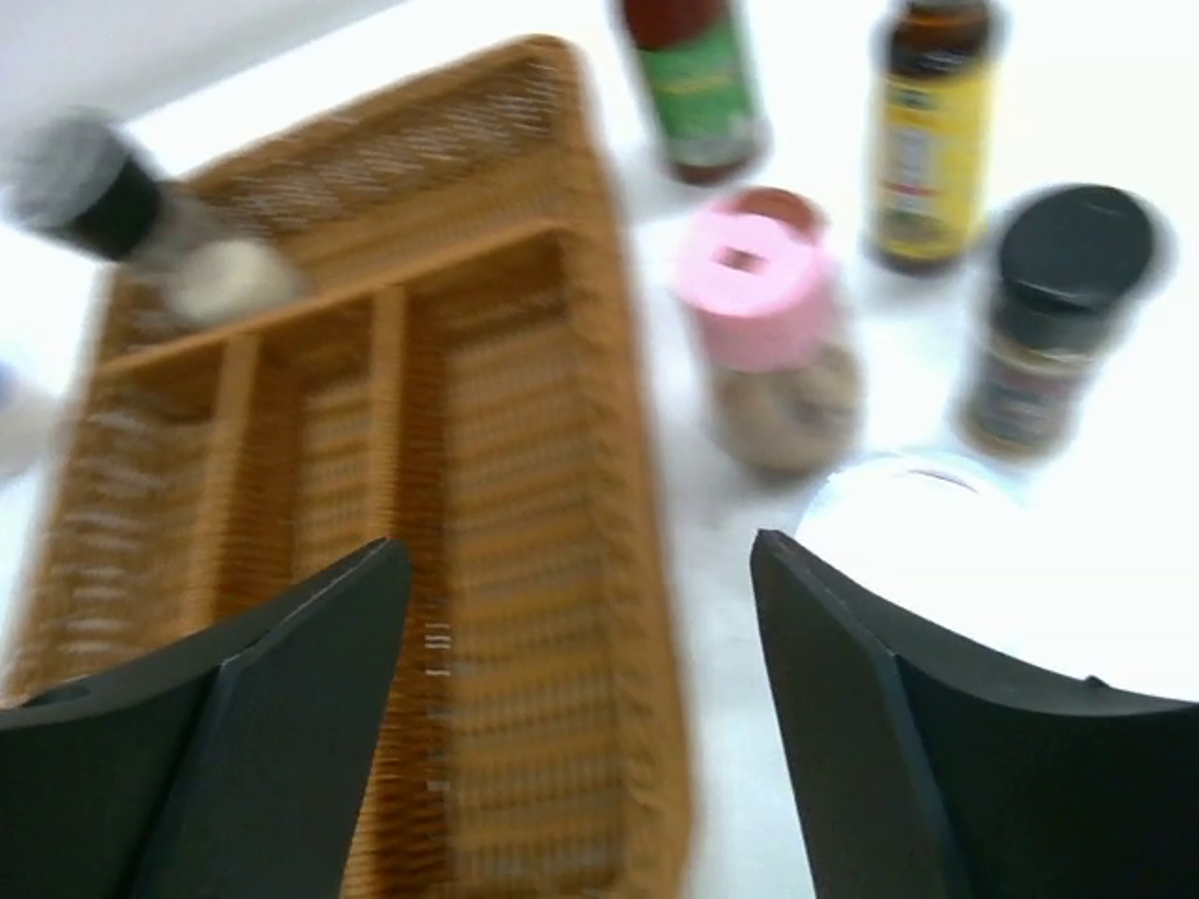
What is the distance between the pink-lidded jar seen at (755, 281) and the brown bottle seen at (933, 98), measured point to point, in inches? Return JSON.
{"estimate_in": 3.5}
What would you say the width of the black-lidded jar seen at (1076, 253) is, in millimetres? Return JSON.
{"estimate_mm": 34}
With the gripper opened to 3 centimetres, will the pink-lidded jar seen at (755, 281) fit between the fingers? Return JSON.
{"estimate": false}
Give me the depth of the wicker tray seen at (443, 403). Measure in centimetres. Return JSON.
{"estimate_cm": 34.8}
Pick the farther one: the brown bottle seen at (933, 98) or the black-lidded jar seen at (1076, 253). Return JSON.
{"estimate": "brown bottle"}
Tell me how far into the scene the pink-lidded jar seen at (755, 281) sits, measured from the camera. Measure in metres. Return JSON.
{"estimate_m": 0.213}
